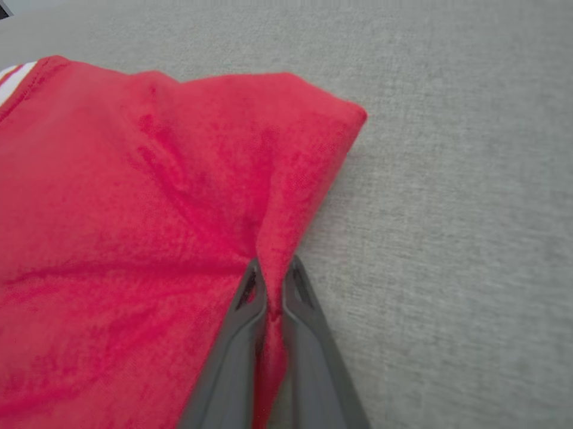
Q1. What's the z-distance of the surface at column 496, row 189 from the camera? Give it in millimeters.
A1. 104 mm

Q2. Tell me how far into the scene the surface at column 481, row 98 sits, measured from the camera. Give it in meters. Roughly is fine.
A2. 0.13 m

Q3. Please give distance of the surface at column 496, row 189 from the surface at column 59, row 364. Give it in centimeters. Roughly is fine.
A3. 16 cm

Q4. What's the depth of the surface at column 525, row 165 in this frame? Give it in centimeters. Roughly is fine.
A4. 11 cm

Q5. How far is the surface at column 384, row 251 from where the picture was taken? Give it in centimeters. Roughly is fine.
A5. 10 cm

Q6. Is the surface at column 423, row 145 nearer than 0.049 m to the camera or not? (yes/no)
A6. no

